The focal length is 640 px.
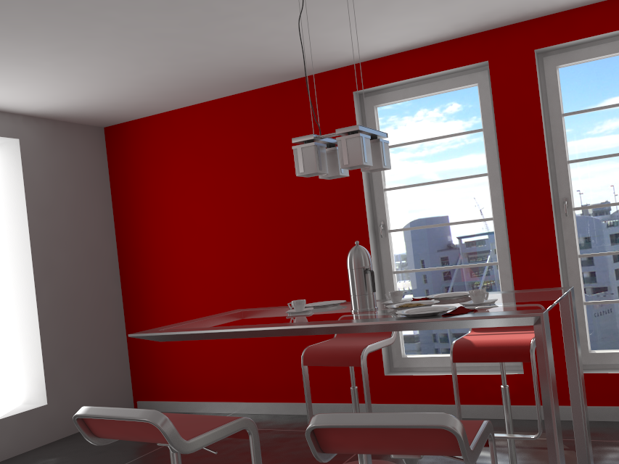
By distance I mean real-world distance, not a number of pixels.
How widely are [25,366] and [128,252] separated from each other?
127cm

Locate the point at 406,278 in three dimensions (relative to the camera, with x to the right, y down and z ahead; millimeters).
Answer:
(713, 340, 4723)

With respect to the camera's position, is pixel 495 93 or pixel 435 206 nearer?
pixel 495 93

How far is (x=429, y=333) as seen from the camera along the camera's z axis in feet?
15.2

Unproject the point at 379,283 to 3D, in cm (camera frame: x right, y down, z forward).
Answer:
(53, 38, 480)

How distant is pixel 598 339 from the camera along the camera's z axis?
4098 millimetres

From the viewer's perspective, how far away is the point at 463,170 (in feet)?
14.8

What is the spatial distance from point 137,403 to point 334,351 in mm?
3076

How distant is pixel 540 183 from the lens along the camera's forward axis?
4.13 meters

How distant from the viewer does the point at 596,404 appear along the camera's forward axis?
400 cm

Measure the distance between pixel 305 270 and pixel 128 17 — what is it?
7.52 feet

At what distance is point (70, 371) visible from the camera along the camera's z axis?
5330mm

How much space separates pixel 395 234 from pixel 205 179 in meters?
1.72

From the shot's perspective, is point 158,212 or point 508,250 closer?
point 508,250

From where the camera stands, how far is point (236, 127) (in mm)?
5256

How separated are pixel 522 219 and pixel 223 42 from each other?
2.21 metres

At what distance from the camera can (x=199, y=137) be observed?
17.9 feet

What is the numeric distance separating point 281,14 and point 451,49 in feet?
4.47

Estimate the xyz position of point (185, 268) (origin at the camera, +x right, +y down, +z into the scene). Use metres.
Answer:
(-1.06, 0.32, 5.55)

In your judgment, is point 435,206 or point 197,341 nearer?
point 435,206

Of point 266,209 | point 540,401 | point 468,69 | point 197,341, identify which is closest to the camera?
point 540,401

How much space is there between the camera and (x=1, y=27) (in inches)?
135

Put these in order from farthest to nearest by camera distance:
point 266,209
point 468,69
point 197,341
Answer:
point 197,341
point 266,209
point 468,69
